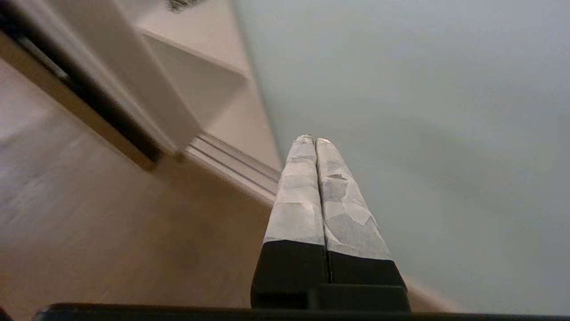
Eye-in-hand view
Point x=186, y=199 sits 41.8 in from the camera.
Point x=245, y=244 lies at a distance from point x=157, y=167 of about 19.2 in.
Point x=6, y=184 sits 47.0 in from the camera.
